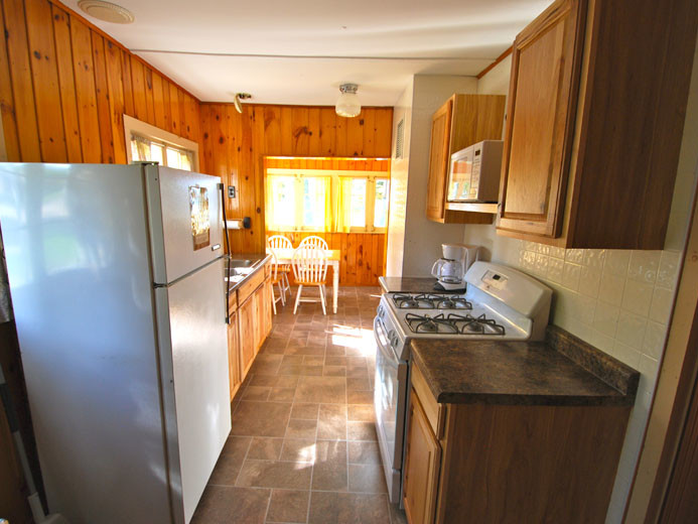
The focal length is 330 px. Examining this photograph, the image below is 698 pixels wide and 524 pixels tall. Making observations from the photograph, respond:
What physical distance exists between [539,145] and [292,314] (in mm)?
3578

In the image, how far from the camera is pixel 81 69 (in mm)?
1760

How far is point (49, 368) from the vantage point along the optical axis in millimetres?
1237

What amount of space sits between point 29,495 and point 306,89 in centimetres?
336

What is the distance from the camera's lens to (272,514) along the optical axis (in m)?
1.56

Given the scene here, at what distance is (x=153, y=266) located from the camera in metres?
1.17

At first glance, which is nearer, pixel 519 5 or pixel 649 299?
pixel 649 299

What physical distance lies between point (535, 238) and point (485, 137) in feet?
3.96

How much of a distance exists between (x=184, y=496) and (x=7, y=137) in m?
1.72

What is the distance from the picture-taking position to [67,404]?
1262 mm

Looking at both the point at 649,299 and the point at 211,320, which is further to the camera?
the point at 211,320

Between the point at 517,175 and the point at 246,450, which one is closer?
the point at 517,175

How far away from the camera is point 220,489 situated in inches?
65.7

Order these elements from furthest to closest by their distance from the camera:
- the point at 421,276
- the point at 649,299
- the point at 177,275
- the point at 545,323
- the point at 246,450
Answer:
the point at 421,276, the point at 246,450, the point at 545,323, the point at 177,275, the point at 649,299

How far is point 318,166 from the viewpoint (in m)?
5.50

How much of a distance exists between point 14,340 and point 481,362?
6.48 feet

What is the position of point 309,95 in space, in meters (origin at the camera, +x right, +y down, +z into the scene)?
(-0.41, -1.71, 3.32)

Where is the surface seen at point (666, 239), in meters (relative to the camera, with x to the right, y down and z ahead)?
(0.94, -0.07, 1.03)

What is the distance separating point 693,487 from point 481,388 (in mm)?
575

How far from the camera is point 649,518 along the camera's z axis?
103cm

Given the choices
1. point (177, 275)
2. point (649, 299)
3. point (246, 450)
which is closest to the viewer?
point (649, 299)

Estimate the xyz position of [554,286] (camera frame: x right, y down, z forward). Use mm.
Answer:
(925, 113, 1539)

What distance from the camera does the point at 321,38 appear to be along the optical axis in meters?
2.07
